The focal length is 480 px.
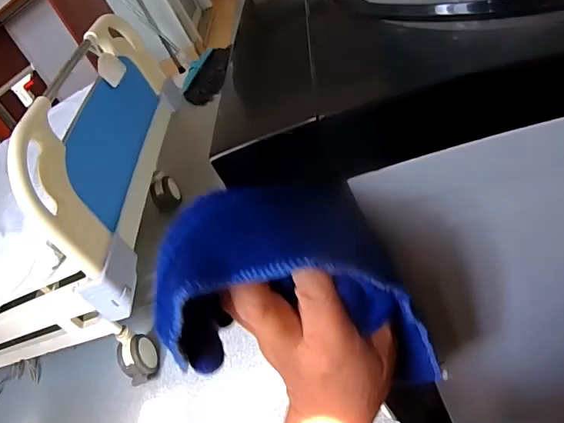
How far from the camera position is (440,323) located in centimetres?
29.3

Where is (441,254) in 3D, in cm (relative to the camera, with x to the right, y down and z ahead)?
(8.5, 2.3, 24.3)

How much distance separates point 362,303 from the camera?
225 mm

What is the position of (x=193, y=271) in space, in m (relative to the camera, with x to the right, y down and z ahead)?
(-0.035, 0.023, 0.182)

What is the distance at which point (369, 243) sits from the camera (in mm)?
223

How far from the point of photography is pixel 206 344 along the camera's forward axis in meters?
0.255

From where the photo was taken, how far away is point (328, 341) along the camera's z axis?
0.730 ft

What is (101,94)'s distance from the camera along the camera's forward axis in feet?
4.342

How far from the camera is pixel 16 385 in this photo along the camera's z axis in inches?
68.48

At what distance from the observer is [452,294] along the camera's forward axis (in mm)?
271

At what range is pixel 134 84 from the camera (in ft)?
4.796
